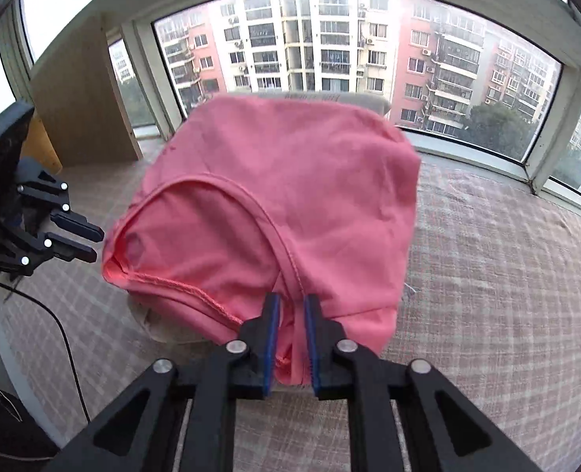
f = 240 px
The pink garment near (291, 194) has a depth from the camera of 17 centimeters.
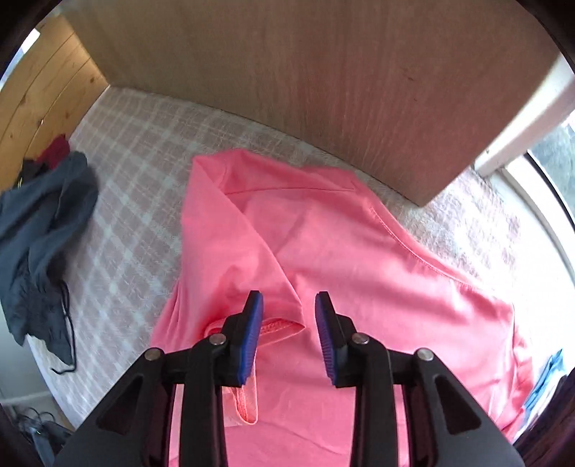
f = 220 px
The sleeve near (251, 259) has a depth from the camera of 15 centimeters.
